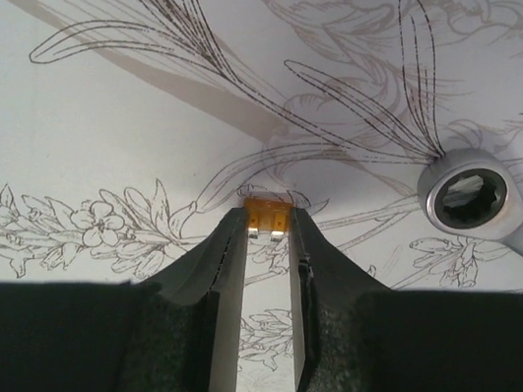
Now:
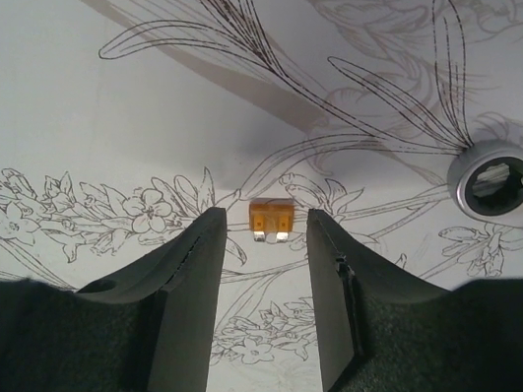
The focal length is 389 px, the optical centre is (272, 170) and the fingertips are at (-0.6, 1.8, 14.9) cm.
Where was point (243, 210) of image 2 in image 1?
[201, 222]
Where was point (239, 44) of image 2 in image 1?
[186, 47]
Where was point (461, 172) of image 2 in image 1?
[432, 183]
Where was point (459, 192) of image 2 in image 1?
[429, 204]
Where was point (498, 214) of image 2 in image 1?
[470, 227]
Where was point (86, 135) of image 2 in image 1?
[24, 145]
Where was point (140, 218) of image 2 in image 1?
[90, 231]
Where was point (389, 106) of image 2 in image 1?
[353, 114]
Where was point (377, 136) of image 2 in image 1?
[341, 145]
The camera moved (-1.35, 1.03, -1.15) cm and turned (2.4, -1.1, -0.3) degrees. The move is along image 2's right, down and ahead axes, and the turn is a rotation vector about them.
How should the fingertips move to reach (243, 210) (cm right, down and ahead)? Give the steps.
Same point in image 1: (201, 222)
Lens distortion: small
Corrected for the turn = (201, 222) rotated by (-2.4, 1.1, 0.3) degrees = (208, 238)
Disparity in x = 208 − 243 = -35 px
Pixels from centre = 208 − 272 = -64 px
Depth = (focal length × move right − pixels from centre × move ahead) / disparity = (389 × (-1.35) − (-64) × (-1.15)) / (-35) = (-525.15 − 73.6) / (-35) = -598.75 / (-35) = 17.1 cm
Right of the camera = (x − centre x) × depth / focal length = (243 − 272) × 17.1 / 389 = -1.3 cm
Down from the camera = (y − centre y) × depth / focal length = (210 − 170) × 17.1 / 389 = 1.8 cm
From the fingertips = (right, down, depth) − fingertips = (-1.3, 1.8, 17.1) − (-0.6, 1.8, 14.9) = (-0.7, 0.0, 2.2) cm
Would the fingertips close on that exact spot? maybe
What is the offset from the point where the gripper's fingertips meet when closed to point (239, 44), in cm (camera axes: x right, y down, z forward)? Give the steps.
Same point in image 1: (186, 47)
Lens distortion: small
Corrected for the turn = (186, 47) rotated by (-2.4, 1.1, 0.3) degrees = (195, 65)
Disparity in x = 195 − 239 = -44 px
Pixels from centre = 195 − 272 = -77 px
Depth = (focal length × move right − pixels from centre × move ahead) / disparity = (389 × (-1.35) − (-77) × (-1.15)) / (-44) = (-525.15 − 88.55) / (-44) = -613.7 / (-44) = 13.9 cm
Right of the camera = (x − centre x) × depth / focal length = (239 − 272) × 13.9 / 389 = -1.2 cm
Down from the camera = (y − centre y) × depth / focal length = (44 − 170) × 13.9 / 389 = -4.5 cm
From the fingertips = (right, down, depth) − fingertips = (-1.2, -4.5, 13.9) − (-0.6, 1.8, 14.9) = (-0.6, -6.3, -1.0) cm
Would the fingertips close on that exact spot? no
